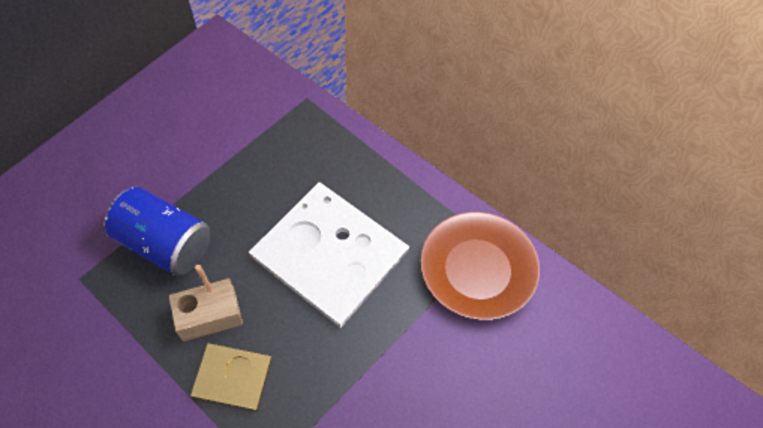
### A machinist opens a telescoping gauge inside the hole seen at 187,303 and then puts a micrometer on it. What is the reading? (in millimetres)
24

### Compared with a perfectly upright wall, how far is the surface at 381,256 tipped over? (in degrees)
90

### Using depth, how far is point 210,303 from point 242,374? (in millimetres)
93

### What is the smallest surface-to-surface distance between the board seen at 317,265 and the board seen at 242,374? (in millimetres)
82

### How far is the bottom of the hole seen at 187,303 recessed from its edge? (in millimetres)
27

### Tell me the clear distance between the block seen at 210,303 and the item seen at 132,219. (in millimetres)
28

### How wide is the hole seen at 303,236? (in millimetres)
45

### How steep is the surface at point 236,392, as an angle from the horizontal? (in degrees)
0

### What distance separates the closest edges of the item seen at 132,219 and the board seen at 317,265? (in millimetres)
52

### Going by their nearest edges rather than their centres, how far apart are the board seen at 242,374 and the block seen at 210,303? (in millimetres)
14

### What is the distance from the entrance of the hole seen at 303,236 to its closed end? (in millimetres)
11

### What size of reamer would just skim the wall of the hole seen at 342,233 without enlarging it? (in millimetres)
19

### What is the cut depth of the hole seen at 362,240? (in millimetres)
10

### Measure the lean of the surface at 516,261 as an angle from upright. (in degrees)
64

